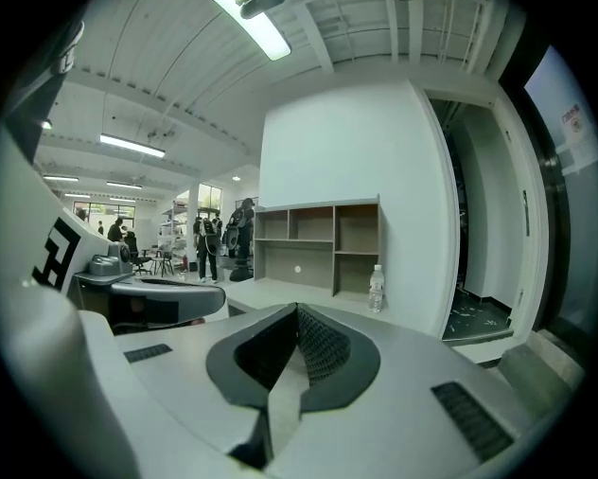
Operator: Find the depth of the desk at <279, 296>. Answer in a sentence.
Robot: The photo places the desk at <279, 296> at a depth of 31 inches.
Operator: How much is the distance from pixel <279, 254> to the desk at <279, 296>? Answer in a sentence.
Robot: The distance from pixel <279, 254> to the desk at <279, 296> is 15 inches.
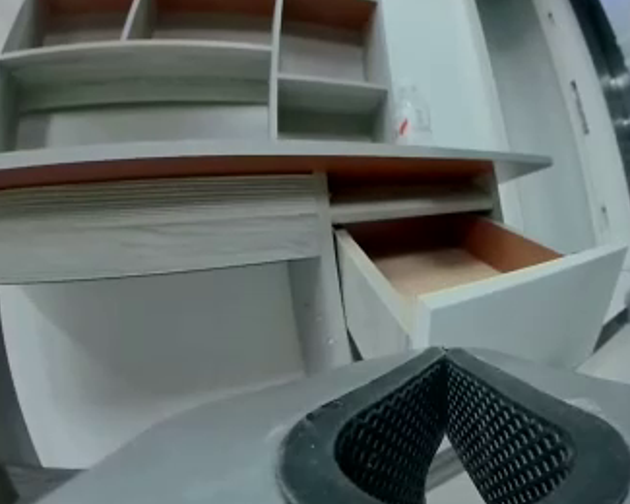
Operator: Find the depth of the cubby shelf at <196, 61>. Answer in a sentence.
Robot: The photo places the cubby shelf at <196, 61> at a depth of 22 inches.
Operator: How much is the distance from the cubby shelf at <196, 61> to pixel <607, 235>? Answer in a sentence.
Robot: The distance from the cubby shelf at <196, 61> to pixel <607, 235> is 73 inches.
